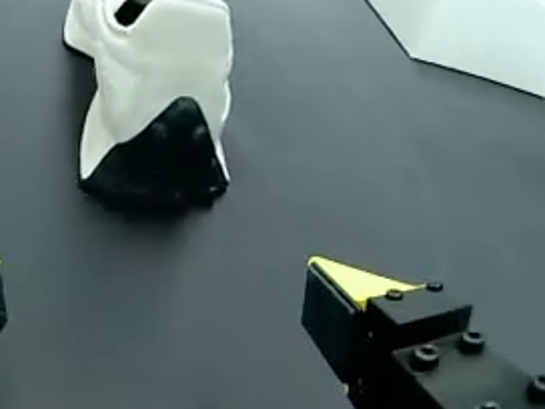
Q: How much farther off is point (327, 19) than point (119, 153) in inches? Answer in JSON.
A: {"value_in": 12.1}
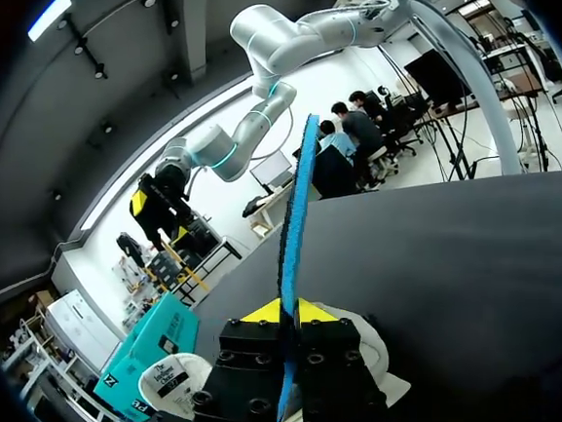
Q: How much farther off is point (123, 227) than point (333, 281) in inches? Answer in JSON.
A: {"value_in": 92.5}
